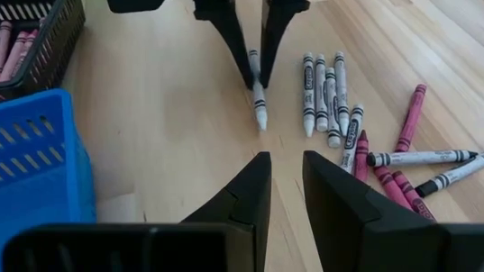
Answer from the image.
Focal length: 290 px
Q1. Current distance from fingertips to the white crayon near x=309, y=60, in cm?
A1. 17.4

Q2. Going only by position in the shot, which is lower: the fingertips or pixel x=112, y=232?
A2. pixel x=112, y=232

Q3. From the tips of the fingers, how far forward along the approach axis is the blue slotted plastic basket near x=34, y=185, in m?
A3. 0.064

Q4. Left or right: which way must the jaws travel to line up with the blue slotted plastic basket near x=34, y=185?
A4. left

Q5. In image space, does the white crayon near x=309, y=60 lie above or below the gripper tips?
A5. above

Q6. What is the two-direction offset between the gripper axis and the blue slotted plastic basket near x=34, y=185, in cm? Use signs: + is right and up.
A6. [-15.9, -5.7]

